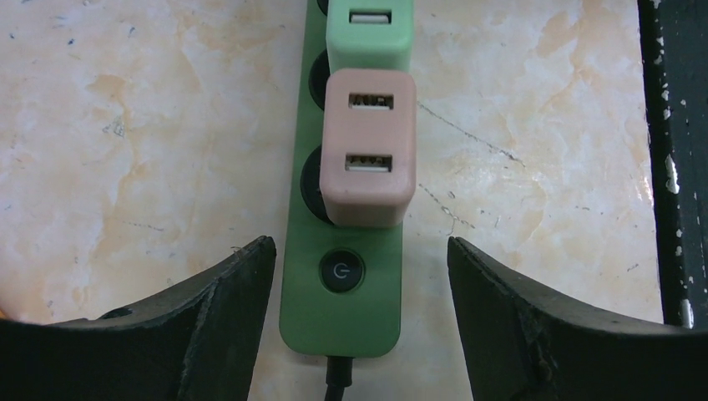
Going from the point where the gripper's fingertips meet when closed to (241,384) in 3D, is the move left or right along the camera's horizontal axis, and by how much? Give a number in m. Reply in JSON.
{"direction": "left", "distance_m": 0.036}

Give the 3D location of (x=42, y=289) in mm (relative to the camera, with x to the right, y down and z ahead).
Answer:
(-150, 42, 169)

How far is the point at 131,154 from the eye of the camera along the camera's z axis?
182mm

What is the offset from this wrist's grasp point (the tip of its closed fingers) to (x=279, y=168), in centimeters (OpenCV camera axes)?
(-3.9, -3.5, 2.8)

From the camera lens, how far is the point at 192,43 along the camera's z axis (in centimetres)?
19.5

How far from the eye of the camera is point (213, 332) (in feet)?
0.288

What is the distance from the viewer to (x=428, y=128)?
0.584 feet

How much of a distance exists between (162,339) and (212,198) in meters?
0.119

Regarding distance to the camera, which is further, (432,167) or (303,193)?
(432,167)

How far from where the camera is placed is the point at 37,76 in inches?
7.65

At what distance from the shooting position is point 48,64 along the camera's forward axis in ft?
0.642

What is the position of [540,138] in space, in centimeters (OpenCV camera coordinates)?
(8.8, -3.0, 17.4)

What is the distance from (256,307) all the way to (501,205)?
4.57 inches

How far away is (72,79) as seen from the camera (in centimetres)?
19.3

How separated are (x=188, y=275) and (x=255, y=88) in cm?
9.9

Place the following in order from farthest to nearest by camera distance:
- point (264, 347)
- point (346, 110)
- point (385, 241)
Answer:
point (264, 347) > point (385, 241) > point (346, 110)

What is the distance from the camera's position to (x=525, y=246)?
6.44 inches

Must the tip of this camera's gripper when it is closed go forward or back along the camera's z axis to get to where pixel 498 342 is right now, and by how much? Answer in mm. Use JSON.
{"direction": "back", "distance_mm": 53}

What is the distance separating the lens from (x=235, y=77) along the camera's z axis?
0.620 feet

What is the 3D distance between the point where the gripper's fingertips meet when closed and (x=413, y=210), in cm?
3.6

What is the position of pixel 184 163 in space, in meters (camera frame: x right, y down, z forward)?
(-0.088, -0.019, 0.180)

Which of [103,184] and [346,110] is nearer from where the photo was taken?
[346,110]

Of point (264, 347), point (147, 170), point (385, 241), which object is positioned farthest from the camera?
point (147, 170)

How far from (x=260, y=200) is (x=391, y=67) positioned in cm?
9.7

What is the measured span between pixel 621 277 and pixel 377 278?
11.3 centimetres

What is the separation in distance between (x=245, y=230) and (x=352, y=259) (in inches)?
2.49

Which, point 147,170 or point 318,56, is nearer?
point 318,56
